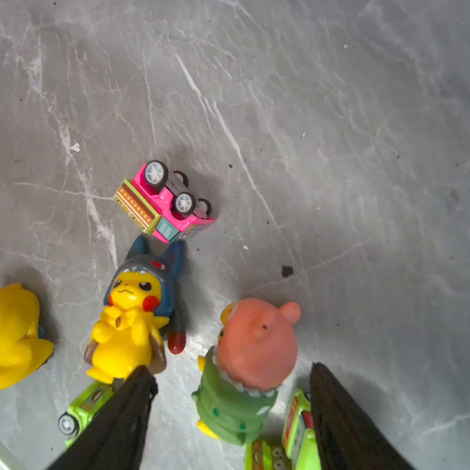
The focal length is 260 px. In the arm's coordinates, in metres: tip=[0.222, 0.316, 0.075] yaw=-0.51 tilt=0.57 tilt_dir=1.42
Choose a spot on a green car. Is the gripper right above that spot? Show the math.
Green car: pixel (296, 427)
Going straight down, the gripper lands at: (239, 350)
Error right in the picture ≈ 0.025 m
Error up in the picture ≈ -0.042 m
Picture right, in the arm's axes = (cos(yaw), sin(yaw)) = (cos(-0.51), sin(-0.51)) = (0.873, -0.488)
Picture up, in the arm's axes = (-sin(yaw), cos(yaw)) = (0.488, 0.873)
Move = error right * picture right + error up * picture up = 0.025 * (0.873, -0.488) + (-0.042) * (0.488, 0.873) = (0.001, -0.049) m
New position = tip + move = (0.222, 0.316) + (0.001, -0.049) = (0.223, 0.267) m
Length of the move = sqrt(0.001^2 + (-0.049)^2) = 0.049 m
Lined up (within 0.02 m)? 0.049 >= 0.02, so no
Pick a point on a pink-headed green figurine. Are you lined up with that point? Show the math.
Pink-headed green figurine: pixel (245, 367)
Going straight down, the gripper lands at: (239, 350)
Error right in the picture ≈ 0.003 m
Error up in the picture ≈ -0.007 m
Picture right, in the arm's axes = (cos(yaw), sin(yaw)) = (cos(-0.51), sin(-0.51)) = (0.873, -0.488)
Picture up, in the arm's axes = (-sin(yaw), cos(yaw)) = (0.488, 0.873)
Move = error right * picture right + error up * picture up = 0.003 * (0.873, -0.488) + (-0.007) * (0.488, 0.873) = (-0.001, -0.008) m
New position = tip + move = (0.222, 0.316) + (-0.001, -0.008) = (0.221, 0.308) m
Length of the move = sqrt((-0.001)^2 + (-0.008)^2) = 0.008 m
Lined up (within 0.02 m)? 0.008 < 0.02, so yes
